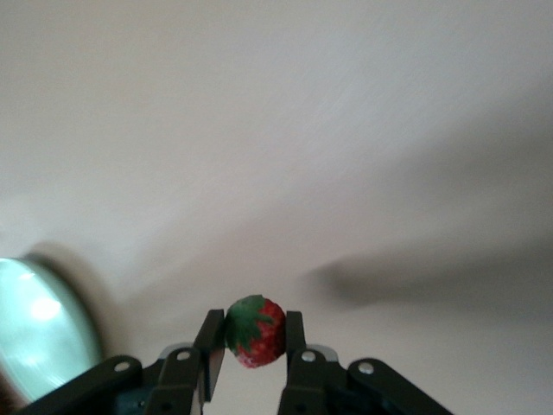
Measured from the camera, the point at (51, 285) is 323 mm away.
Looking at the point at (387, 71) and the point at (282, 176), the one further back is the point at (282, 176).
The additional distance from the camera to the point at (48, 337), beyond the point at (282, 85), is 186 mm.
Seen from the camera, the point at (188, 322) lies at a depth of 279 mm.
